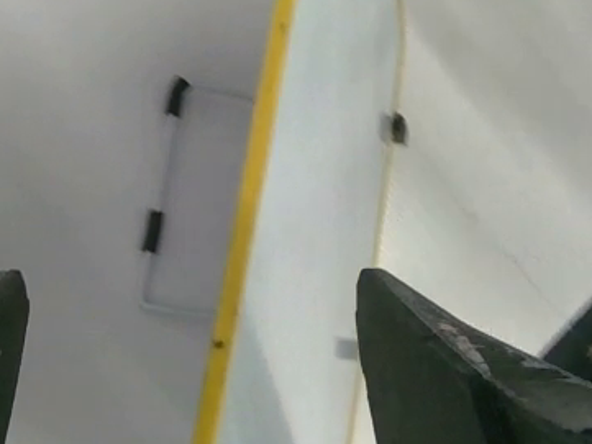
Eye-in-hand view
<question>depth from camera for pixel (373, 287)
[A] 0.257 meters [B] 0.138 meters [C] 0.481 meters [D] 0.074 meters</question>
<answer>[B]</answer>
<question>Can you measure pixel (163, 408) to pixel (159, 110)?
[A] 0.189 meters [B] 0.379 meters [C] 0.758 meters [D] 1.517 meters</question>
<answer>[A]</answer>
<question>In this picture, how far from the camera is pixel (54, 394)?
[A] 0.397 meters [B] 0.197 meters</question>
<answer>[A]</answer>
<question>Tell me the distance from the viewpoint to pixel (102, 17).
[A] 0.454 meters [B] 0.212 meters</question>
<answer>[A]</answer>
